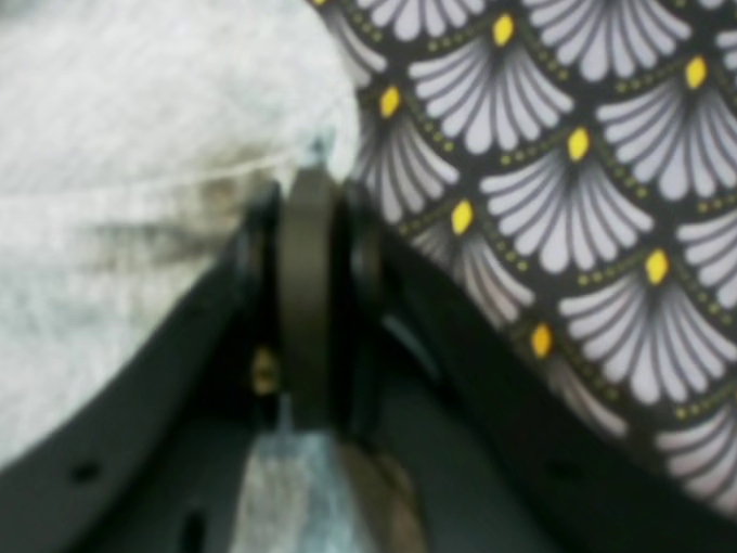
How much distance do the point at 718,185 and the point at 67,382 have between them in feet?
0.433

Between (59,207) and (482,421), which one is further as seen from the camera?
(59,207)

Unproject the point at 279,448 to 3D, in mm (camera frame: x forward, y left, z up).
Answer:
(107, 16, -31)

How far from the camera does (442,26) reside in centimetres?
12.1

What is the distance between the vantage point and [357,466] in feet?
0.350

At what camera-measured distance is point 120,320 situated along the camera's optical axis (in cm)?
11.0

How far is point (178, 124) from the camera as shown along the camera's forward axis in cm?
11.3

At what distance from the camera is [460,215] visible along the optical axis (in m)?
0.119

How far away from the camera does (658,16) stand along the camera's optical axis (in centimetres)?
12.2

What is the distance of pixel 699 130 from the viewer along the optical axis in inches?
4.77

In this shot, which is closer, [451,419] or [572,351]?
[451,419]

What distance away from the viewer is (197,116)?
0.115 metres

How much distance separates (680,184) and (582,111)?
0.024 metres

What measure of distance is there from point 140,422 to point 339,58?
8.5cm

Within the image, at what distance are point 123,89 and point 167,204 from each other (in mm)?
29

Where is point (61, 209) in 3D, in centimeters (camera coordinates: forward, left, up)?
(10.8, 5.8, 1.3)

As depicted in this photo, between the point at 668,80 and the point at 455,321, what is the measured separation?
7.6 cm

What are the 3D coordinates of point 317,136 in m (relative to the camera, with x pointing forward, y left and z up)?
(0.119, 0.011, 0.028)

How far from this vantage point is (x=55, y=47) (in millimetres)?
122

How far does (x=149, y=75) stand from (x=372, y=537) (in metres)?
0.100
